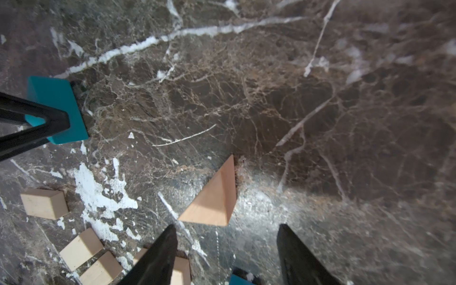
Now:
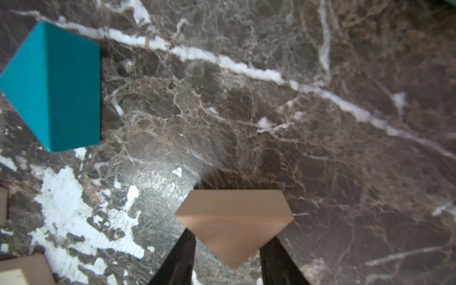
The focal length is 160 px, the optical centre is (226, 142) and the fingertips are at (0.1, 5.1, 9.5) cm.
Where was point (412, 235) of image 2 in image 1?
[299, 102]
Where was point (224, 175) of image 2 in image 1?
[155, 124]
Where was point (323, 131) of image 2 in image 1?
[195, 57]
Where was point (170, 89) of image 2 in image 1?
[107, 84]
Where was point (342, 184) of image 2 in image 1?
[226, 89]
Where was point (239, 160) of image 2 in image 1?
[158, 108]
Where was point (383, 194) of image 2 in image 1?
[258, 81]
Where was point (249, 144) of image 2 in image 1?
[159, 94]
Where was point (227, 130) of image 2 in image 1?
[143, 92]
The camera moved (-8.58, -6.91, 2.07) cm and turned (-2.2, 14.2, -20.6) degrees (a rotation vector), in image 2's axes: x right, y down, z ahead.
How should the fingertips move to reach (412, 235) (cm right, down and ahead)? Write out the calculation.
Same point in image 1: (299, 102)
Lens distortion: small
With the camera's turn undone = (299, 102) rotated by (2.2, -14.2, 20.6) degrees = (266, 119)
Shift in x = 266 − 412 = -146 px
Pixels from centre = 266 − 226 = 40 px
Depth = (focal length × move right − pixels from centre × move ahead) ÷ shift = (160 × (-8.58) − 40 × 2.07) ÷ (-146) = (-1372.8 − 82.8) ÷ (-146) = -1455.6 ÷ (-146) = 10.0 cm
Right of the camera ≈ 11.7 cm
Down from the camera ≈ 5.4 cm
From the fingertips = (right, down, depth) − fingertips = (11.7, 5.4, 10.0) − (0.1, 5.1, 9.5) = (11.6, 0.3, 0.5) cm
Between the fingers? no
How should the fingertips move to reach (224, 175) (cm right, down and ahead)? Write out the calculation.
Same point in image 1: (155, 124)
Lens distortion: small
With the camera's turn undone = (155, 124) rotated by (2.2, -14.2, 20.6) degrees = (115, 79)
Shift in x = 115 − 224 = -109 px
Pixels from centre = 115 − 226 = -111 px
Depth = (focal length × move right − pixels from centre × move ahead) ÷ shift = (160 × (-8.58) − (-111) × 2.07) ÷ (-109) = (-1372.8 − (-229.77)) ÷ (-109) = -1143.03 ÷ (-109) = 10.5 cm
Right of the camera ≈ -0.1 cm
Down from the camera ≈ 2.0 cm
From the fingertips = (right, down, depth) − fingertips = (-0.1, 2.0, 10.5) − (0.1, 5.1, 9.5) = (-0.2, -3.1, 1.0) cm
Between the fingers? no
